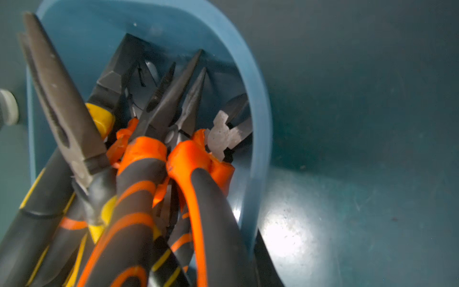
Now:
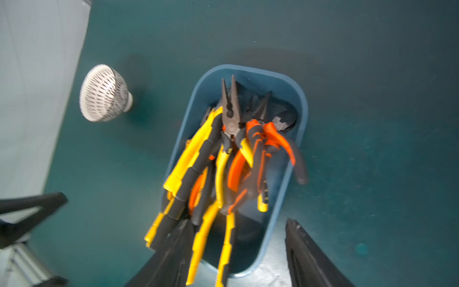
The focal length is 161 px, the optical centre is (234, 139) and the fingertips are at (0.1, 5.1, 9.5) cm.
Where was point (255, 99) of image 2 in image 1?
[178, 70]
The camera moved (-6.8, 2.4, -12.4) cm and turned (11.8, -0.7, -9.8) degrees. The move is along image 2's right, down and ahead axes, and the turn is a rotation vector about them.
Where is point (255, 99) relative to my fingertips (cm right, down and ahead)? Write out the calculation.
Same point in image 1: (178, 70)
Lens distortion: small
Corrected for the turn = (178, 70) rotated by (-11.8, 0.7, 9.8) degrees = (193, 99)
Parallax in x = 193 - 255 = -62 px
Pixels from centre = 193 - 234 = -41 px
Depth = (focal length · move right - pixels from centre · move ahead) / parallax = (161 · (-6.8) - (-41) · (-12.4)) / (-62) = (-1094.8 - 508.4) / (-62) = -1603.2 / (-62) = 25.9 cm
Right of the camera ≈ 3.3 cm
Down from the camera ≈ -6.0 cm
From the fingertips = (right, down, depth) - fingertips = (3.3, -6.0, 25.9) - (0.1, 5.1, 9.5) = (3.2, -11.1, 16.4) cm
Is that point where the fingertips would close? no
